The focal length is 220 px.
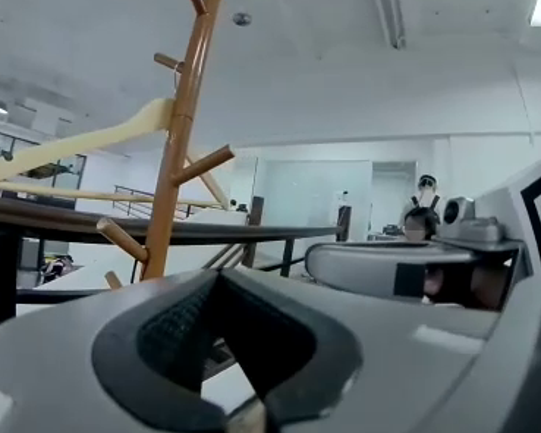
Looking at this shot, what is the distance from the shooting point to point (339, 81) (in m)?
2.754

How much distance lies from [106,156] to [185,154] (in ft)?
19.938

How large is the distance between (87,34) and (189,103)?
161.37 inches

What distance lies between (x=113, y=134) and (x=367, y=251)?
275 mm

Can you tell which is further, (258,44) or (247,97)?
(247,97)

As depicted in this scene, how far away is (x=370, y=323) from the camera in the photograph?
6.8 centimetres

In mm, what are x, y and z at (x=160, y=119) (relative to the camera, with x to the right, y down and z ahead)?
(-149, -130, 257)

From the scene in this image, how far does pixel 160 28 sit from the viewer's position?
85.30 inches

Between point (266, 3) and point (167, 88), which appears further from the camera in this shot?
point (167, 88)

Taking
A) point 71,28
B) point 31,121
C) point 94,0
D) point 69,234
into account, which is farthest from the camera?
point 31,121

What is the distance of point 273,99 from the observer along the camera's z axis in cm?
323.2

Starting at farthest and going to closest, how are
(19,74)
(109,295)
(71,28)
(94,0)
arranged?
(19,74) → (71,28) → (94,0) → (109,295)

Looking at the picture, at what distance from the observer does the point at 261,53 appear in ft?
9.434

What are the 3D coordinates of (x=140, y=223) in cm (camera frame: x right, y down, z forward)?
(-36.6, 3.5, 56.7)

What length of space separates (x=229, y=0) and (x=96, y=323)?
3190 millimetres

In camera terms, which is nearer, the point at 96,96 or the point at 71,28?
the point at 71,28

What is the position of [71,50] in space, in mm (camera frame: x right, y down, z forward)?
(-3406, -2767, 2122)

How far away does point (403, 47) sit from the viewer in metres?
2.295

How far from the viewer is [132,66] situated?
287.2cm

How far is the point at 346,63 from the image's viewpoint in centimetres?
267.7

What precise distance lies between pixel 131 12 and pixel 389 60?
3.635 m

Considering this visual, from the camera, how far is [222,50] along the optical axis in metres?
2.760

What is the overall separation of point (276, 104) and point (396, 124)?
176.7cm
